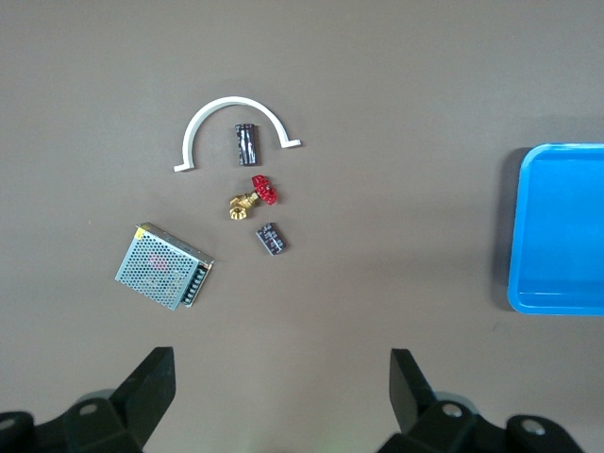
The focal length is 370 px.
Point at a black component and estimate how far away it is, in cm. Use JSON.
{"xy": [246, 131], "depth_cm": 55.4}
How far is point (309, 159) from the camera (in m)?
0.58
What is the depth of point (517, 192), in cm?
54.4
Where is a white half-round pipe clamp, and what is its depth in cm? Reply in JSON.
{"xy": [209, 109], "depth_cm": 55.5}
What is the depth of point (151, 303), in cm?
63.4
